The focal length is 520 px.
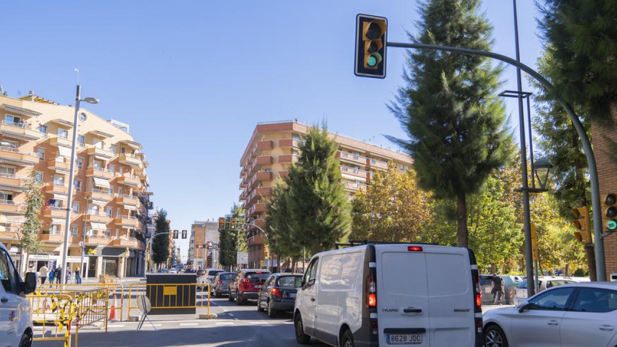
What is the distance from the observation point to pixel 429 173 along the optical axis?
16399 mm

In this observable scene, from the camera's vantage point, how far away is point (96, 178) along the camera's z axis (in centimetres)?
6768

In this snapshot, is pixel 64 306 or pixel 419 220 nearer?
pixel 64 306

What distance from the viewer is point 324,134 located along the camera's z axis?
3523 cm

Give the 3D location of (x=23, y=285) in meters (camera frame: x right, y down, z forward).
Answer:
(-3.98, 1.57, 7.22)

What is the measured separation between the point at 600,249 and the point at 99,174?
6635 cm

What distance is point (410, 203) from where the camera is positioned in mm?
45753

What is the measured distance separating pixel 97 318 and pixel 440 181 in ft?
39.7

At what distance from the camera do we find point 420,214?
4521cm

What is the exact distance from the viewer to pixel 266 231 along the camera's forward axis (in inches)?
2326

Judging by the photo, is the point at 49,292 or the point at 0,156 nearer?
the point at 49,292

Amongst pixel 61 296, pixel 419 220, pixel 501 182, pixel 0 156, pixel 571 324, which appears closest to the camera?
pixel 571 324

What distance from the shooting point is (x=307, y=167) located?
34.5m

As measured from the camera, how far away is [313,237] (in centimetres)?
3362

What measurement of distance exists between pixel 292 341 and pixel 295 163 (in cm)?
2429

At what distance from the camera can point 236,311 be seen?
68.0 feet

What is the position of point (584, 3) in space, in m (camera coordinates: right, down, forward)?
(4.81, -2.96, 9.05)

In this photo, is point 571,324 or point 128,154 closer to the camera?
point 571,324

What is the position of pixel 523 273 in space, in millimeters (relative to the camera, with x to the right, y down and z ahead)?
(20416, 9533, 49706)

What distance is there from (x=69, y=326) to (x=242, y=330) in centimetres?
528

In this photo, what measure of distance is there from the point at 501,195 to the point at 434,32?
22723 millimetres

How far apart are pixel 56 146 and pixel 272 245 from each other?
1186 inches

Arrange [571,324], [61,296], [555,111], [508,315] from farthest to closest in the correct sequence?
1. [555,111]
2. [61,296]
3. [508,315]
4. [571,324]
